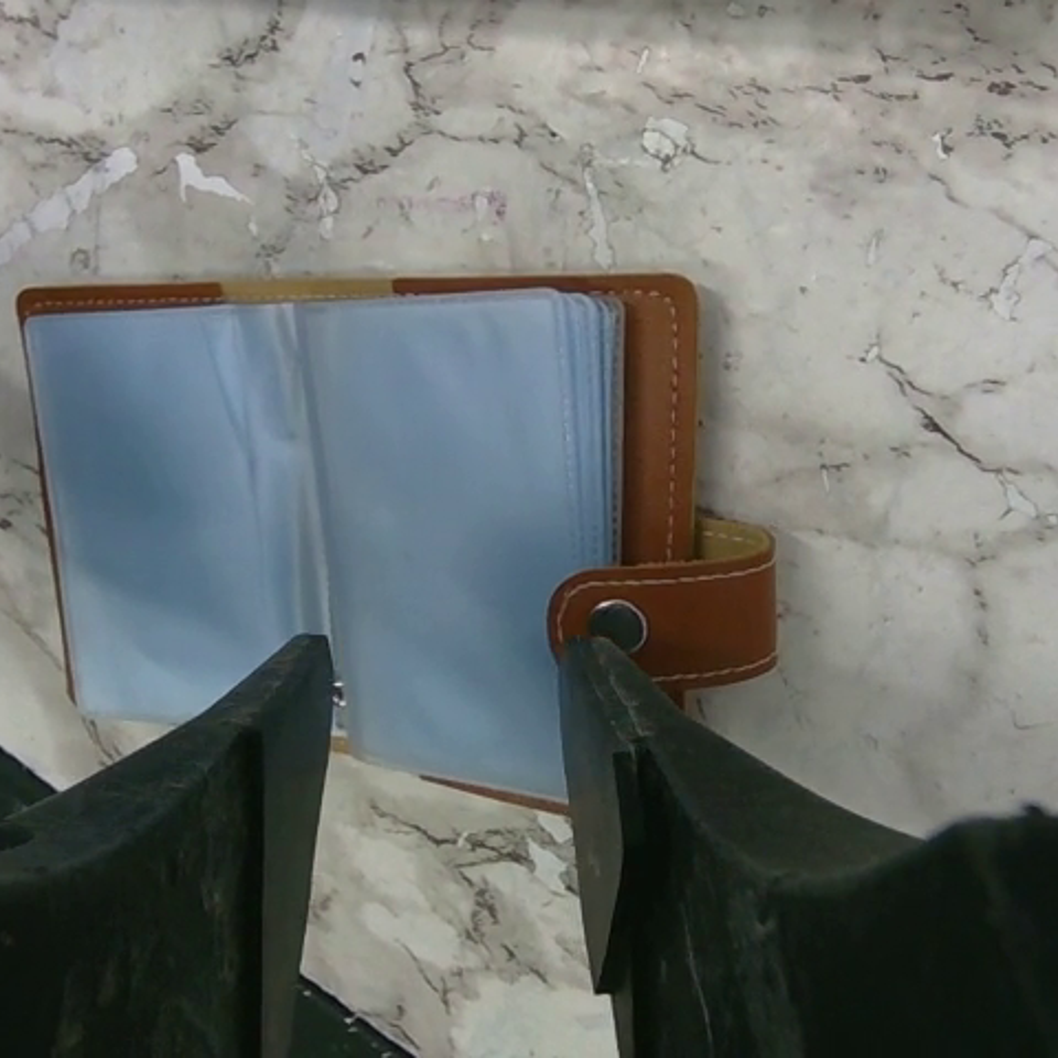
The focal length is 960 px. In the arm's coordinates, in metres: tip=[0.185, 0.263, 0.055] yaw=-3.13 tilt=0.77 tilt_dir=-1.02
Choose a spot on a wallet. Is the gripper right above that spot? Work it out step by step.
Wallet: pixel (371, 461)
Spot straight below the gripper: (523, 602)
Gap right in the picture: about -0.031 m
Gap up in the picture: about 0.023 m
Picture right, in the arm's axes = (cos(yaw), sin(yaw)) = (cos(-3.13), sin(-3.13)) = (-1.000, -0.012)
Picture up, in the arm's axes = (-sin(yaw), cos(yaw)) = (0.012, -1.000)
Move = gap right * picture right + gap up * picture up = -0.031 * (-1.000, -0.012) + 0.023 * (0.012, -1.000) = (0.031, -0.023) m
Goal = tip + move = (0.185, 0.263) + (0.031, -0.023) = (0.216, 0.240) m
Distance to move = sqrt(0.031^2 + (-0.023)^2) = 0.039 m
Lined up (within 0.02 m)? 0.039 >= 0.02, so no
